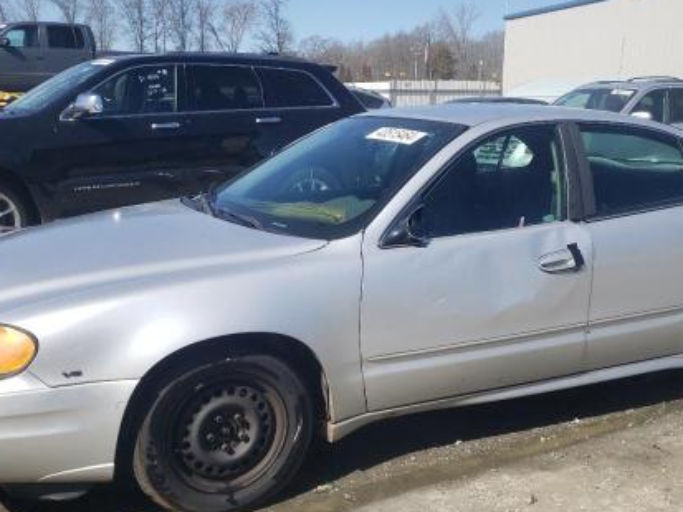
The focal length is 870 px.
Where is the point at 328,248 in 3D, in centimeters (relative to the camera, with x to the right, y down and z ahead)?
(-5, -3, 357)

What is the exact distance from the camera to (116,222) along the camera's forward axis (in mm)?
4148

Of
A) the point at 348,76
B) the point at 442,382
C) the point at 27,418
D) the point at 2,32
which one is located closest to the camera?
the point at 27,418

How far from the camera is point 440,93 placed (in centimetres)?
4311

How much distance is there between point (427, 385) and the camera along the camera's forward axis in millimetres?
3739

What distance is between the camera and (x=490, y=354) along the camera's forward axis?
3847mm

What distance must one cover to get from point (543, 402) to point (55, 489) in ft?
8.67

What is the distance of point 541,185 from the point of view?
4104 mm

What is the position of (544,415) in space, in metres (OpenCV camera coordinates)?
(1.08, 0.85, 4.55)

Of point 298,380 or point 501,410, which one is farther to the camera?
point 501,410

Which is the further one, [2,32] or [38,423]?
[2,32]

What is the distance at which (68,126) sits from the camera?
736 centimetres

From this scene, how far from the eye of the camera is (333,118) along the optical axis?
27.5 ft

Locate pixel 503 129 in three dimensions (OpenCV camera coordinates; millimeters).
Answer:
(760, -592, 4093)

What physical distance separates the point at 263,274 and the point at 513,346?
123cm

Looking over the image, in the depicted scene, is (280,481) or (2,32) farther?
(2,32)

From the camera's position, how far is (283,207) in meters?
4.07

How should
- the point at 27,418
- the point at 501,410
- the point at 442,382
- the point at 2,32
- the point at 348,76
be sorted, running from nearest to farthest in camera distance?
the point at 27,418 → the point at 442,382 → the point at 501,410 → the point at 2,32 → the point at 348,76

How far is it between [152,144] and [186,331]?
4679mm

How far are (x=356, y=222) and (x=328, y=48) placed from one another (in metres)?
77.2

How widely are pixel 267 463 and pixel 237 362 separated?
48 centimetres

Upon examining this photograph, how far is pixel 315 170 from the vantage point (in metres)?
4.33

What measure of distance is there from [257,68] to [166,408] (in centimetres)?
542
